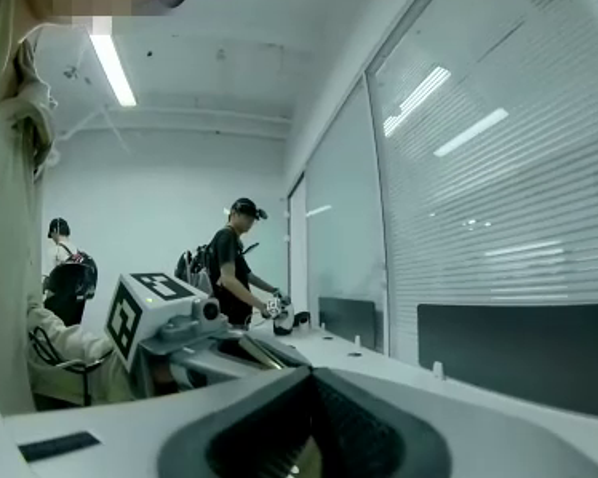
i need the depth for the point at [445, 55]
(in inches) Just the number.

26.5

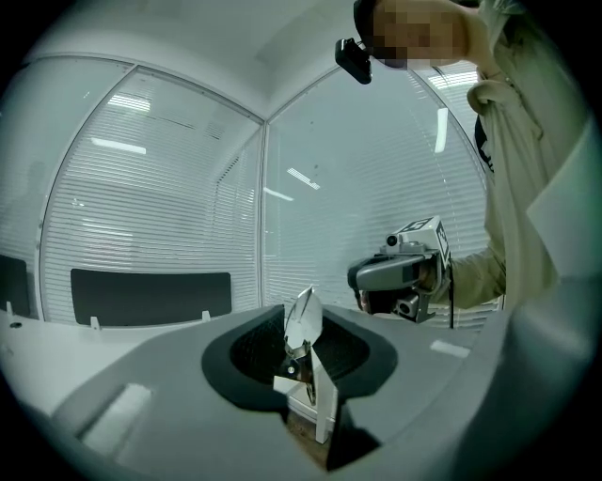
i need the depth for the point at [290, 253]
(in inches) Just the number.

28.4

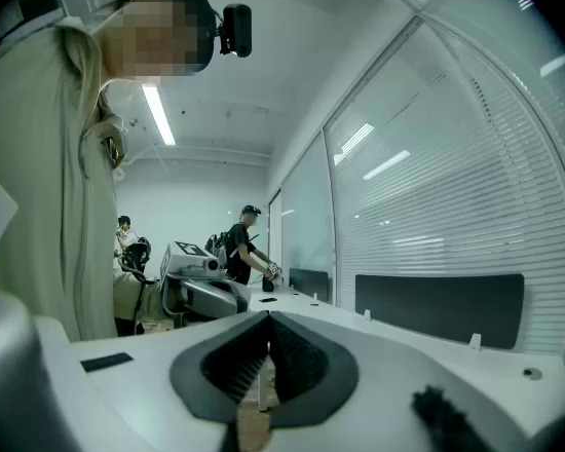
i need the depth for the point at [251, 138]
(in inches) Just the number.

109.4

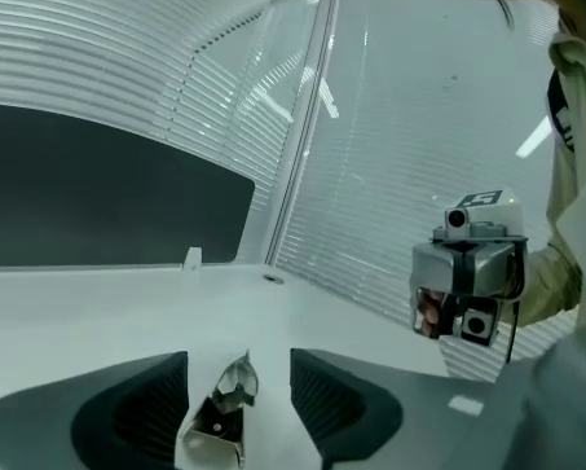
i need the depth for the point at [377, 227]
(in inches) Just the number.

21.3

